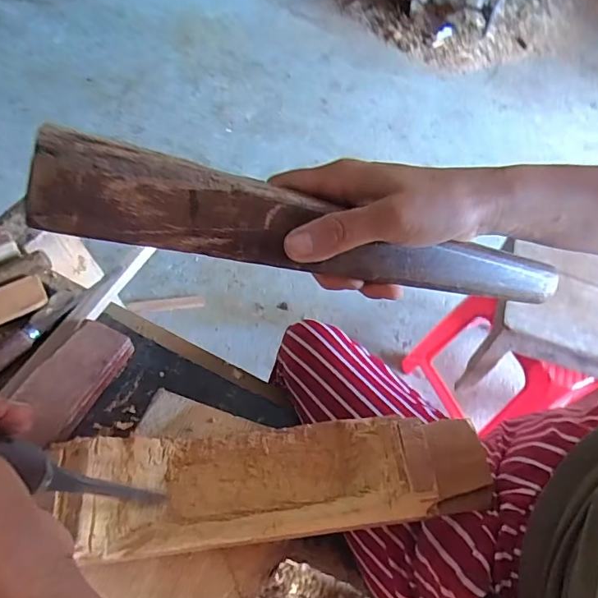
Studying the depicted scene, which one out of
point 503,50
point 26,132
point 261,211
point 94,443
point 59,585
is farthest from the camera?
point 503,50

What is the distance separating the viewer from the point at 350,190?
272 mm

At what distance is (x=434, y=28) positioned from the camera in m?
2.11

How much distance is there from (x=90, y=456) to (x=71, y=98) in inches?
75.52

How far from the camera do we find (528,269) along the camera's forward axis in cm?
33.2

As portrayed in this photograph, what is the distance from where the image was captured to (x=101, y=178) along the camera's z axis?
8.78 inches

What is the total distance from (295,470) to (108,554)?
151 millimetres

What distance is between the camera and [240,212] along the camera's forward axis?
0.25m

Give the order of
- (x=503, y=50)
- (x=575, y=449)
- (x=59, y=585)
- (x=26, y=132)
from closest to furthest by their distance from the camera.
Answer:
(x=59, y=585)
(x=575, y=449)
(x=26, y=132)
(x=503, y=50)

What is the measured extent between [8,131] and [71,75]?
14.39 inches

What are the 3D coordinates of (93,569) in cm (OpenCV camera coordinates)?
(-15.7, 20.6, 36.3)

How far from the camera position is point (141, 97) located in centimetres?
184.1

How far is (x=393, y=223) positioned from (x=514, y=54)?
2436mm

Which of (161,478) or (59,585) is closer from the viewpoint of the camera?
(59,585)

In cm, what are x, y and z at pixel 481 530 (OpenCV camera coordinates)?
(13.4, 16.9, 34.7)

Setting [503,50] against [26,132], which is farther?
[503,50]

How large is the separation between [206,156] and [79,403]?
133.3cm

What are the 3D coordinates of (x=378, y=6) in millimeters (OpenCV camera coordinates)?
(358, -1318, 2140)

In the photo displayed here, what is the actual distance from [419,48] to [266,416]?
6.594 feet

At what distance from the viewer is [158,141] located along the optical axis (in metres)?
1.68

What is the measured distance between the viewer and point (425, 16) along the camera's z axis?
7.009 feet

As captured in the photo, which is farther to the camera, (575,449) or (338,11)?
(338,11)

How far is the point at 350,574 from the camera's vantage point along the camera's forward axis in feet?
1.65
